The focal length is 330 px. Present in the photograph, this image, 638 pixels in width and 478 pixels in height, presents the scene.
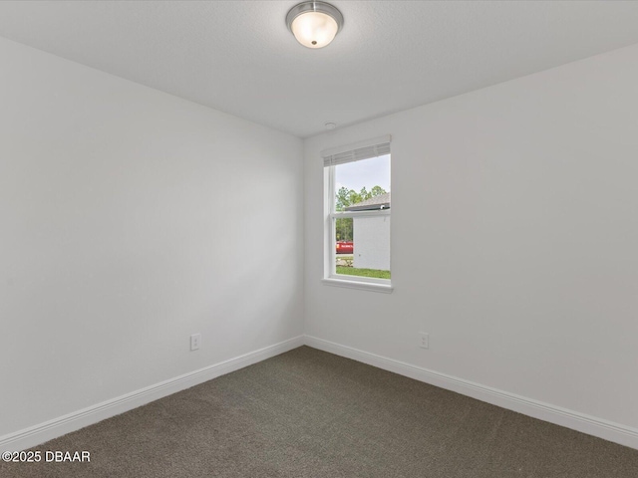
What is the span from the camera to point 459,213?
8.73 feet

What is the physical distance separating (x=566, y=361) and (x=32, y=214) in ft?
11.5

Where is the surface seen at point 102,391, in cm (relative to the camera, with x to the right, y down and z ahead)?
(-147, 104, 226)

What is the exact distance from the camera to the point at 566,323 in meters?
2.21

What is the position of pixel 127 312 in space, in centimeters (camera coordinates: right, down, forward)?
(-138, 53, 240)

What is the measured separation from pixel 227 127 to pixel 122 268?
151 centimetres

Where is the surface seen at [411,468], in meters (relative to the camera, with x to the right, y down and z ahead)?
(0.50, 1.25, 1.81)

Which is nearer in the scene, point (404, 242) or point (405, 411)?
point (405, 411)

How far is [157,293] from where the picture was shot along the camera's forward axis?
2.56 metres

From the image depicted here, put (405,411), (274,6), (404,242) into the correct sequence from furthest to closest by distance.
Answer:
(404,242)
(405,411)
(274,6)

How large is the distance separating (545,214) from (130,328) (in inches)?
119

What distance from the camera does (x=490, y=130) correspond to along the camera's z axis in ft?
8.20

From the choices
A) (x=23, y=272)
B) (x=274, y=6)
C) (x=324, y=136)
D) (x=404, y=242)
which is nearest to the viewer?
(x=274, y=6)

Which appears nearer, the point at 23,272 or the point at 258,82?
the point at 23,272

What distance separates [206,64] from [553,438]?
127 inches

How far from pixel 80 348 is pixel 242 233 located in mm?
1513

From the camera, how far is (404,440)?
2045mm

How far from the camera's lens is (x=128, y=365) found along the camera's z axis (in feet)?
7.87

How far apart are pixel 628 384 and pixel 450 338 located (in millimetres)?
1071

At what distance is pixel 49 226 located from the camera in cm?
205

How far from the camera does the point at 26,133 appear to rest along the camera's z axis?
198cm

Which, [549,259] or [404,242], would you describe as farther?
[404,242]

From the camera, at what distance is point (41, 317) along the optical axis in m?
2.03
